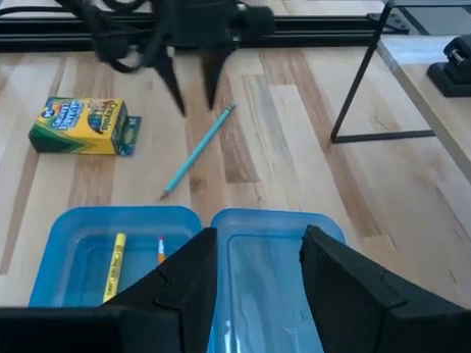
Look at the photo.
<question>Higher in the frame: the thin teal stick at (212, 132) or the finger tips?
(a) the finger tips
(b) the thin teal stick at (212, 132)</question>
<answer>(b)</answer>
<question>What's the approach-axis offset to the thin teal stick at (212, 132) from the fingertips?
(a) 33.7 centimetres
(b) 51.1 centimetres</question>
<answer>(a)</answer>
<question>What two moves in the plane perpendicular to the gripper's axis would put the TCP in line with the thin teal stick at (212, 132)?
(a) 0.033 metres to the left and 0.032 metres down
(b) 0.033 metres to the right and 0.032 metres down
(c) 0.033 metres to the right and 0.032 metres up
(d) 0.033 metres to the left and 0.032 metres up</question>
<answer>(a)</answer>
